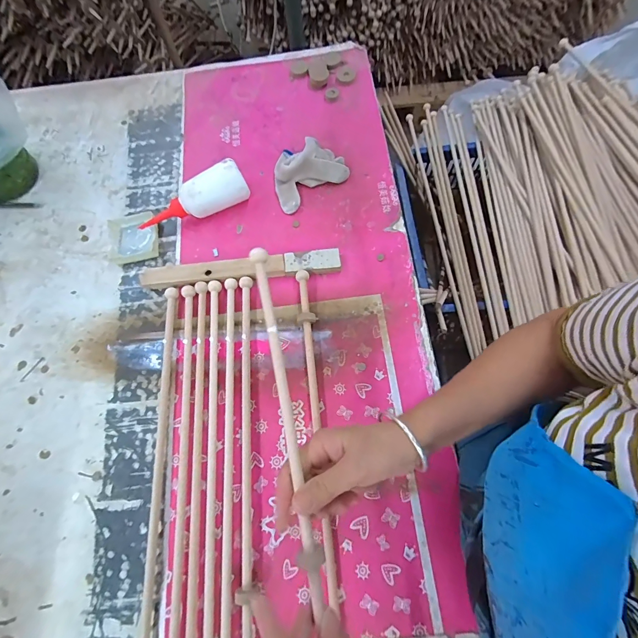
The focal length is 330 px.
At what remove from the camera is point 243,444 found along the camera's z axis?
0.416m

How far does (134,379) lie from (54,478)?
0.147 meters

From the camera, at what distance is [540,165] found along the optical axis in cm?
78.2

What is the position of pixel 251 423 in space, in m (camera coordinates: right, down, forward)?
(-0.088, 0.136, 0.426)

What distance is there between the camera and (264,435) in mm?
419

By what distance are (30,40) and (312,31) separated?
0.841 meters

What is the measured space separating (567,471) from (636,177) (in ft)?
2.868

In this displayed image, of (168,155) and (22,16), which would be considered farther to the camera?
(22,16)

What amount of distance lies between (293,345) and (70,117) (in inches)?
24.24

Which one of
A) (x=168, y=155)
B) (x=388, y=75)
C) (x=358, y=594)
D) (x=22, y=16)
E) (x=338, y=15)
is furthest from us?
(x=388, y=75)

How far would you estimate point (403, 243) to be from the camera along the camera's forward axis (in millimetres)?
493

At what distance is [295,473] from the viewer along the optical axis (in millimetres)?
297

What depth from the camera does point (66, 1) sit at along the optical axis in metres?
0.855

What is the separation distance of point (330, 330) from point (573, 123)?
817 millimetres

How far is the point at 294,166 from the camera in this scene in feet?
1.677

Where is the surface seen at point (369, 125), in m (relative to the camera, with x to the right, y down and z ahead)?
(0.090, -0.341, 0.577)

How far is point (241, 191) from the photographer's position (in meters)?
0.496

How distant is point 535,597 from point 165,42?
5.111ft

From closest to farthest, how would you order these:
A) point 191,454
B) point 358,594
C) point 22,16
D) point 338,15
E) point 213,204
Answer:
point 358,594 < point 191,454 < point 213,204 < point 22,16 < point 338,15

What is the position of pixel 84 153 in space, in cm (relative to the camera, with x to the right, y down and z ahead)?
(-41.9, -29.6, 58.7)

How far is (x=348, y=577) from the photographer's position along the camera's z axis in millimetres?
363

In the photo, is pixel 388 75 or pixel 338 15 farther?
pixel 388 75

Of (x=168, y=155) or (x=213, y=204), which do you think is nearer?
(x=213, y=204)
